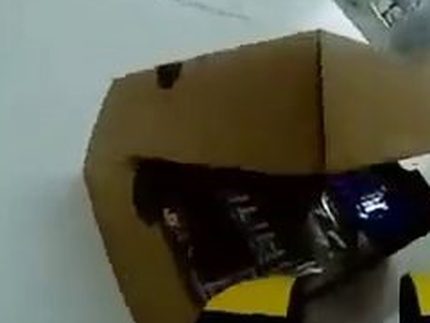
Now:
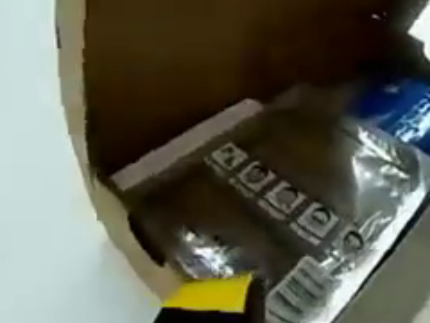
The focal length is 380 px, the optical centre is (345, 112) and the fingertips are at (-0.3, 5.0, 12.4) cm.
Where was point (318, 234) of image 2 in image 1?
[264, 256]
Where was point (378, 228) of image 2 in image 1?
[310, 274]
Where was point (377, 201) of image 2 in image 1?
[318, 254]
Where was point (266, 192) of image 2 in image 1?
[238, 207]
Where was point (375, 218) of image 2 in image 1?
[309, 265]
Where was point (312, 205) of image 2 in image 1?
[269, 233]
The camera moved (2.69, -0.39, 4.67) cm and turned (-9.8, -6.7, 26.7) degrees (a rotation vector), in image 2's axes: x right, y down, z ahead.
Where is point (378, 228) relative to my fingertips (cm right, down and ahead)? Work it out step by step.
In image 1: (310, 274)
Lens distortion: too large to triangulate
Estimated depth ≈ 20.0 cm
Right of the camera ≈ 1.8 cm
Down from the camera ≈ 6.3 cm
From the fingertips = (right, down, depth) - fingertips = (1.8, 6.3, 20.0) - (-0.3, 5.0, 12.4) = (2.1, 1.3, 7.6) cm
Would closing now pinch that exact spot? no
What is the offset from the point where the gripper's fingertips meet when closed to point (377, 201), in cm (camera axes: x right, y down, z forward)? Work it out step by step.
In image 1: (318, 254)
Lens distortion: small
Without the rotation = (318, 254) rotated by (9.8, 6.7, -26.7) degrees = (411, 174)
Disparity in x = 411 - 377 = 34 px
Pixels from centre = 411 - 345 = 66 px
Depth = (focal length × move right - pixels from centre × move ahead) / disparity = (380 × 2.69 - 66 × 4.67) / 34 = (1022.2 - 308.22) / 34 = 713.98 / 34 = 21.0 cm
Right of the camera = (x - centre x) × depth / focal length = (377 - 345) × 21.0 / 380 = 1.8 cm
Down from the camera = (y - centre y) × depth / focal length = (201 - 112) × 21.0 / 380 = 4.9 cm
From the fingertips = (right, down, depth) - fingertips = (1.8, 4.9, 21.0) - (-0.3, 5.0, 12.4) = (2.1, -0.1, 8.6) cm
Would closing now pinch that exact spot? no
